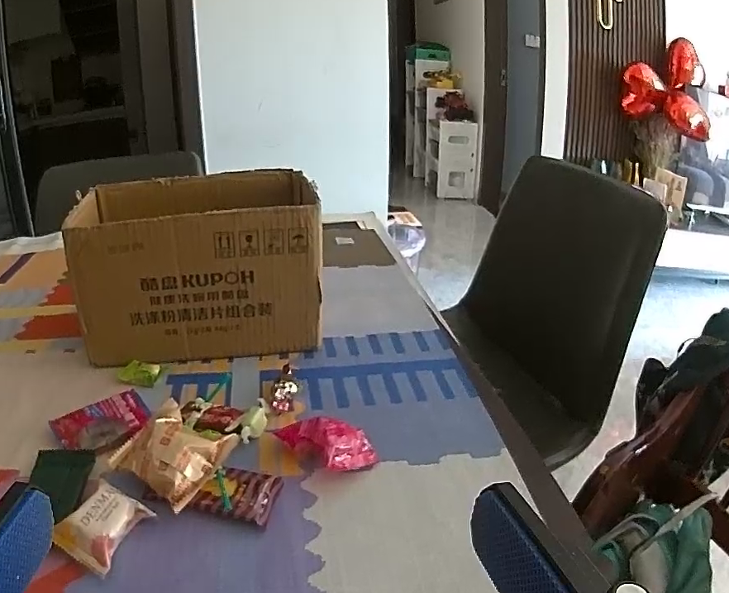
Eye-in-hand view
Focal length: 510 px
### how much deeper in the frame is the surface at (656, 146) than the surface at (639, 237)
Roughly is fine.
About 1.67 metres

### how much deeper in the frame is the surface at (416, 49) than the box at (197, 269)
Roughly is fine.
About 3.56 metres

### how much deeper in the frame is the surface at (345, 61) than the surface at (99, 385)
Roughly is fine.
About 1.06 metres

